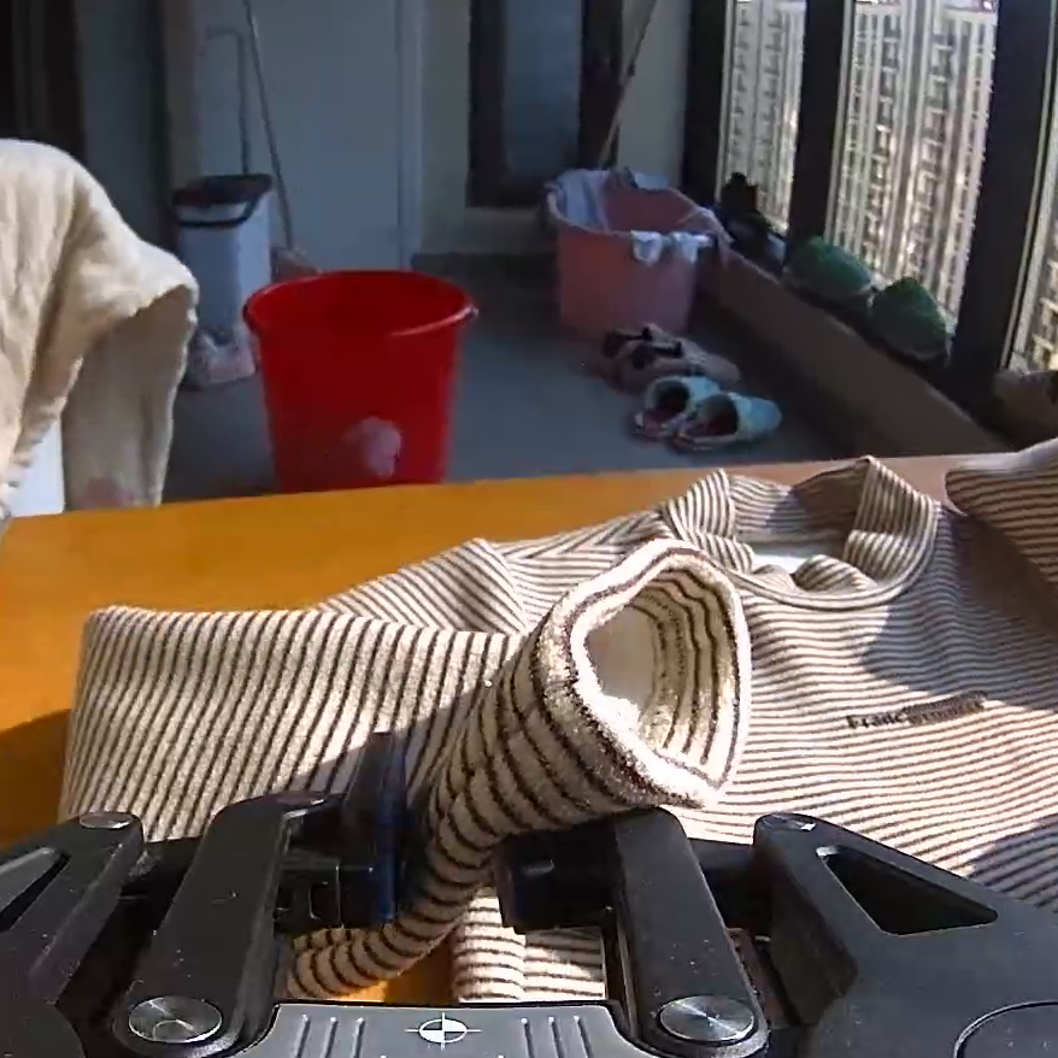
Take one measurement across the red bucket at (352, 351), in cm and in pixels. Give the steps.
Real span ≈ 27.6 cm
Edges: (263, 385), (454, 371)
Apparent span = √((454 - 263)² + (385 - 371)²) = 192 px
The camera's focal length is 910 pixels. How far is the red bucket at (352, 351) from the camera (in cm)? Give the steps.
Distance from the camera = focal length × real span / apparent span = 910 × 27.6 / 192 = 130.8 cm
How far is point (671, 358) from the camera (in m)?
1.807
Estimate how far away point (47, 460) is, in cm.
44.2
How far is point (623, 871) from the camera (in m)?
0.085
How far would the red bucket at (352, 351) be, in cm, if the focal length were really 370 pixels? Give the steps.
Distance from the camera = focal length × real span / apparent span = 370 × 27.6 / 192 = 53.2 cm
